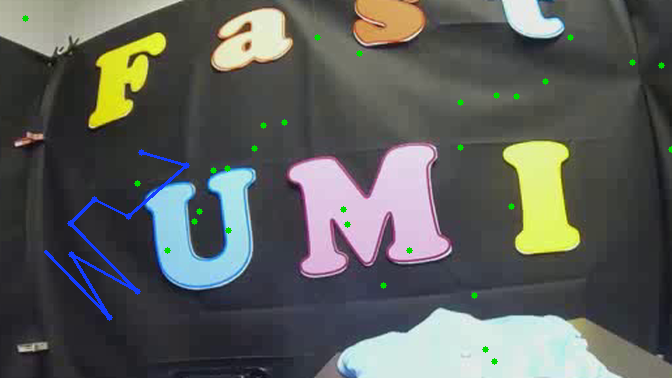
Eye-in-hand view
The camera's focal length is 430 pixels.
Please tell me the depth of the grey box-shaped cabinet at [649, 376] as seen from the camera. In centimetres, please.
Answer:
26.1 centimetres
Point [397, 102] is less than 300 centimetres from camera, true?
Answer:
yes
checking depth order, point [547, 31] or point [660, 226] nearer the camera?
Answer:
point [660, 226]
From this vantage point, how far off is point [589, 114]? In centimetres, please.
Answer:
95.7 centimetres
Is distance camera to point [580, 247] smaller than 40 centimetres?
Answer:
no
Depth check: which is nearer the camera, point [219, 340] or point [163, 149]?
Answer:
point [219, 340]
